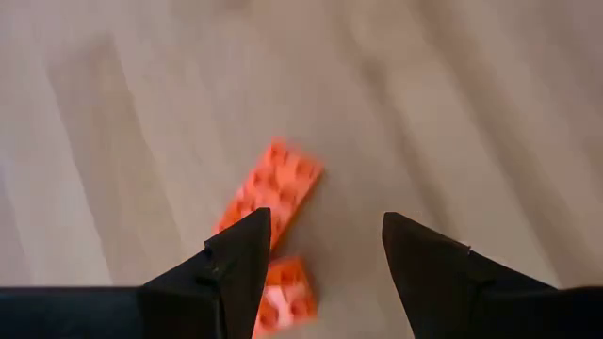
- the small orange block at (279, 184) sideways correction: left: 2.4 centimetres
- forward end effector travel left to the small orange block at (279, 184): 5.7 centimetres
